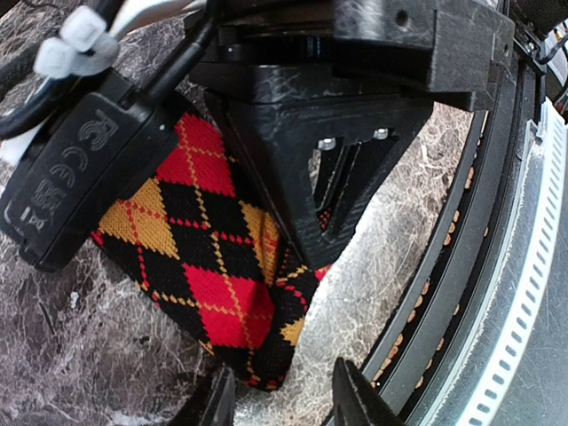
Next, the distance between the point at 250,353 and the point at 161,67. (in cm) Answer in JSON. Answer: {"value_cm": 10.6}
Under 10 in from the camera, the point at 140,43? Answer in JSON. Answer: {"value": true}
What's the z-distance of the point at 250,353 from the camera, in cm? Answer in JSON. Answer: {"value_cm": 11.5}
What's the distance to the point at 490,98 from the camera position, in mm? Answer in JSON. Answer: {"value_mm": 64}
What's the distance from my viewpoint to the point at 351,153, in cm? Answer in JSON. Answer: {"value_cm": 10.5}
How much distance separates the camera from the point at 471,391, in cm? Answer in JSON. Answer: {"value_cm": 14.3}
